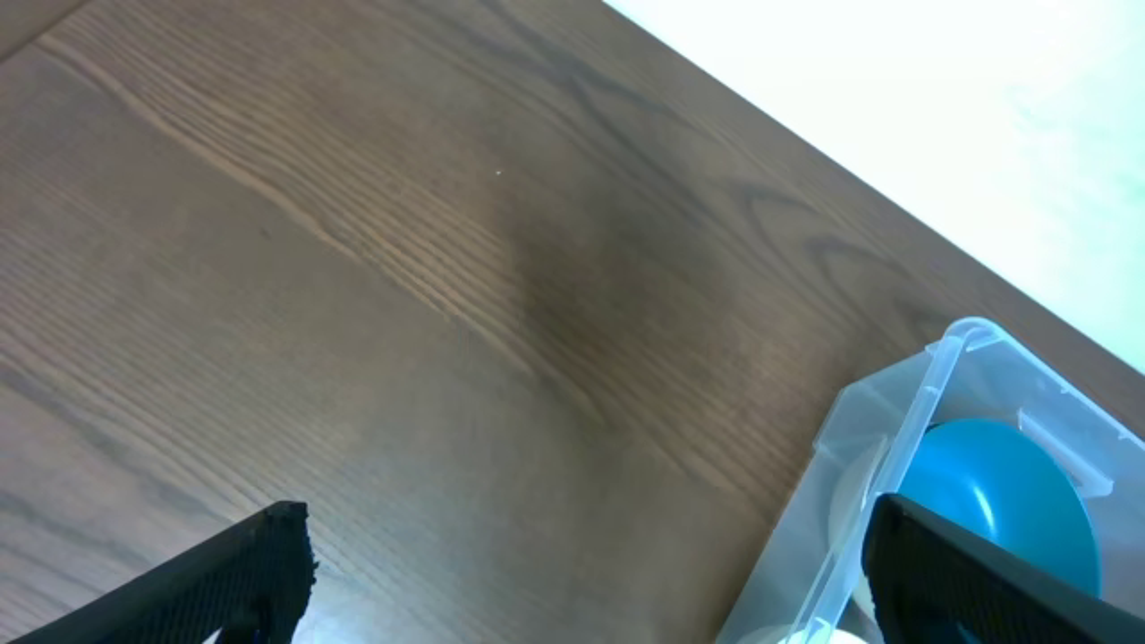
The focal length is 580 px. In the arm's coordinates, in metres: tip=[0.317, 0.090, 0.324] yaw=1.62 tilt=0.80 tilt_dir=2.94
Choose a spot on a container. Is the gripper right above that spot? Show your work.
Container: at (975, 376)
Where the gripper would land: (452, 511)
Offset right in the picture ~ 0.349 m
Offset up in the picture ~ 0.094 m
Picture right, in the arm's axes = (cos(yaw), sin(yaw)) = (cos(1.62), sin(1.62)) = (-0.049, 0.999)
Picture up, in the arm's axes = (-sin(yaw), cos(yaw)) = (-0.999, -0.049)
Move = offset right * picture right + offset up * picture up = 0.349 * (-0.049, 0.999) + 0.094 * (-0.999, -0.049) = (-0.111, 0.344) m
New position = tip + move = (0.317, 0.090) + (-0.111, 0.344) = (0.206, 0.434) m
Length of the move = sqrt((-0.111)**2 + 0.344**2) = 0.361 m
Lined up (within 0.02 m)? 0.361 >= 0.02, so no
